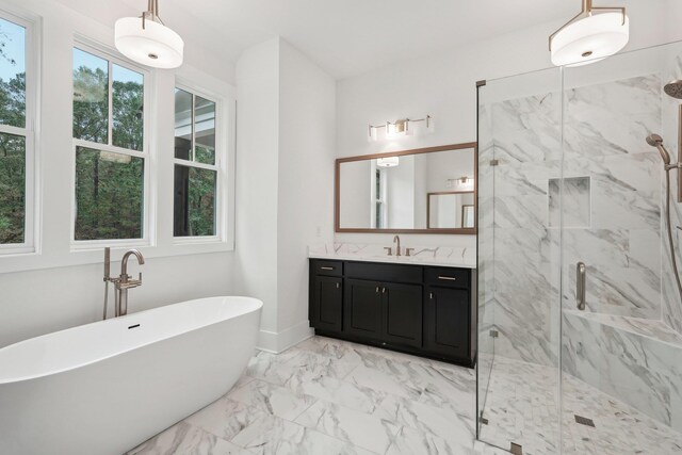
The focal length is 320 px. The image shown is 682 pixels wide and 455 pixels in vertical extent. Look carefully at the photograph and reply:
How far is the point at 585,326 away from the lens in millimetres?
1738

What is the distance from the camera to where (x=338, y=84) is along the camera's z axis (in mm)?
3945

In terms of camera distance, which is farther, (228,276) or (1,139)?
(228,276)

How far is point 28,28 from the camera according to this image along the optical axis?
203cm

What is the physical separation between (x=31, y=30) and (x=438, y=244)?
351 centimetres

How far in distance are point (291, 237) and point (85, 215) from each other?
1638 mm

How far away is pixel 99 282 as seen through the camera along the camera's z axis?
7.54 feet

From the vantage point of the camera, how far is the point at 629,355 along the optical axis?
1.66 meters

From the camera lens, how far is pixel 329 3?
261 cm

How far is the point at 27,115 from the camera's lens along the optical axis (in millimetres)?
2023

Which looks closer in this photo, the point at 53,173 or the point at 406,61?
the point at 53,173

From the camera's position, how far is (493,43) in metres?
3.05

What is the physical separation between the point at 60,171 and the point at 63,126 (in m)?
0.29

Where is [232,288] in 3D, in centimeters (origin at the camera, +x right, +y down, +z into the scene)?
(-113, 63, 337)

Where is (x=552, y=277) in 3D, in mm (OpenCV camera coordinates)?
(1222, 289, 1864)

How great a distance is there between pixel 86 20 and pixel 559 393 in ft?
12.4

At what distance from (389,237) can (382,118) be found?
134cm

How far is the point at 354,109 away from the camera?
382cm

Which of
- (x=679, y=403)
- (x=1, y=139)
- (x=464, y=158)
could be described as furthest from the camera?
(x=464, y=158)

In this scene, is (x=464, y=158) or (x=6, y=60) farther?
(x=464, y=158)

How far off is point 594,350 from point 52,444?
2.62m

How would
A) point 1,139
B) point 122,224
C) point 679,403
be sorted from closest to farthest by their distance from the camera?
point 679,403
point 1,139
point 122,224

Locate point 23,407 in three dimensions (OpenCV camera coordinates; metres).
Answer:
(-1.26, 0.72, 1.28)
